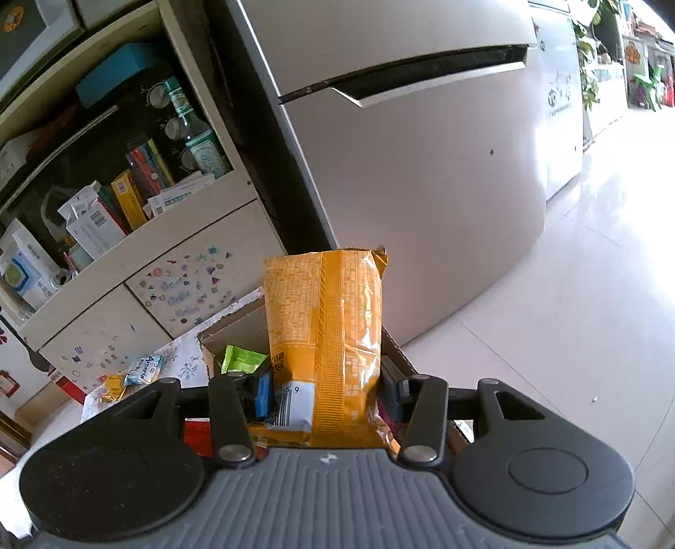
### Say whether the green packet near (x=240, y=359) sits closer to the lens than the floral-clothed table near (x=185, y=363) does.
Yes.

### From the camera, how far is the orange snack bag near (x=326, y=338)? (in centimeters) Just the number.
12.3

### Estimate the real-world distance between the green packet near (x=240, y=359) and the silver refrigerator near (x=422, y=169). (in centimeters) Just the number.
38.2

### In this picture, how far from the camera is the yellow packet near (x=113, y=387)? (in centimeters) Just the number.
45.8

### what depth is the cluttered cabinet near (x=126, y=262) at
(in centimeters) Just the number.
42.7

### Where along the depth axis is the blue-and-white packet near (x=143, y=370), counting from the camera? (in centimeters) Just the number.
46.6

